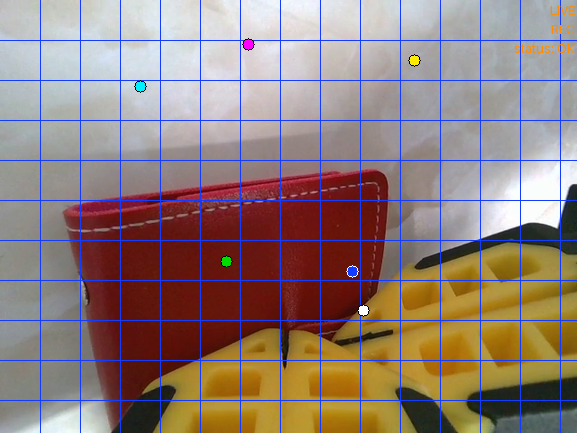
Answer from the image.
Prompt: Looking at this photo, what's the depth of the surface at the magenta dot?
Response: 0.085 metres.

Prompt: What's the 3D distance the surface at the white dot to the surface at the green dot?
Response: Just about 0.043 metres.

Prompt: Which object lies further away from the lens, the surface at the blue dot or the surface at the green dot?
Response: The surface at the blue dot, by depth.

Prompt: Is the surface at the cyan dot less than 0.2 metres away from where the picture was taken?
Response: Yes

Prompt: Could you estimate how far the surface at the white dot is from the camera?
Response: Somewhere near 0.099 metres.

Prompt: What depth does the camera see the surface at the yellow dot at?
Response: Maybe 0.112 metres.

